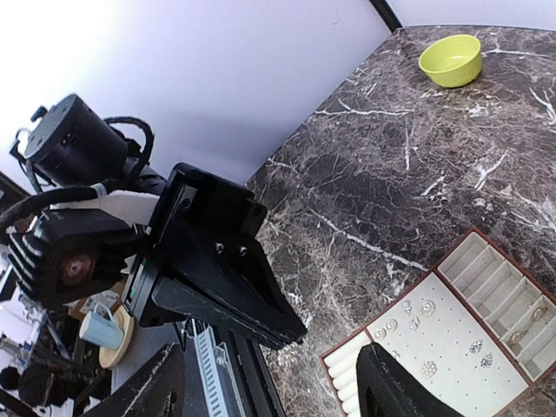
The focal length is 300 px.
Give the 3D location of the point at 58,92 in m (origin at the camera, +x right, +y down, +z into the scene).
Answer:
(-0.480, -0.265, 0.524)

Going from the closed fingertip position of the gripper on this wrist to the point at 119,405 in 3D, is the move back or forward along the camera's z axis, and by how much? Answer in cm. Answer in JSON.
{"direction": "back", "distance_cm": 3.8}

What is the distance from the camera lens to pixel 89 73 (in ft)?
1.748

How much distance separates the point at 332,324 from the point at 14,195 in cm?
79.7

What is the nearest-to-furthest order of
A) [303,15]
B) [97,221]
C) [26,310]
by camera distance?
1. [97,221]
2. [303,15]
3. [26,310]

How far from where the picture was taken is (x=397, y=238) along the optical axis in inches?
13.29

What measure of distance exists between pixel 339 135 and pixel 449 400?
48.4 cm

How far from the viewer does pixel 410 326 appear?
239 millimetres

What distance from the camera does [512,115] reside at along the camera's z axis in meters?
0.291

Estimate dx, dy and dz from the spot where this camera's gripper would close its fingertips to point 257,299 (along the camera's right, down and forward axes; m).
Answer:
(-0.006, -0.009, 0.046)

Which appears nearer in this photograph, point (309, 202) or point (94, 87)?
point (309, 202)

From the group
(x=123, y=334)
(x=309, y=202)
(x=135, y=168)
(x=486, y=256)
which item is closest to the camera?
(x=135, y=168)

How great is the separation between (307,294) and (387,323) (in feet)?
0.467

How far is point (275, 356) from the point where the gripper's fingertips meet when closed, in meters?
0.300

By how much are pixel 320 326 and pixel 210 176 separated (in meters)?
0.255

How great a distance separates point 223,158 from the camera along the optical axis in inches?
28.33

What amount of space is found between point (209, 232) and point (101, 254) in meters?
0.065

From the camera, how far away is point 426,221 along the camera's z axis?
319 millimetres

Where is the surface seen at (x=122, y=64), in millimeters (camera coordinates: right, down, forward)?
(-327, -320, 551)

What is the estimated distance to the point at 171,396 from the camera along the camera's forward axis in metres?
0.082

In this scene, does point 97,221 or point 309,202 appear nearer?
point 97,221

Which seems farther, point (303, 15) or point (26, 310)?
point (26, 310)

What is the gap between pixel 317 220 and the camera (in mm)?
463

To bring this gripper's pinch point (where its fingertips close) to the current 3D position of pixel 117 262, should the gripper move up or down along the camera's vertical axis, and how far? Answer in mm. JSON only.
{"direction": "up", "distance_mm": 28}

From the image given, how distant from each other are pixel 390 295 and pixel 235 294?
229 mm

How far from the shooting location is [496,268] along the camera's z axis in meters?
0.223

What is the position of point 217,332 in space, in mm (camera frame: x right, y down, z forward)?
(-87, 206, 465)
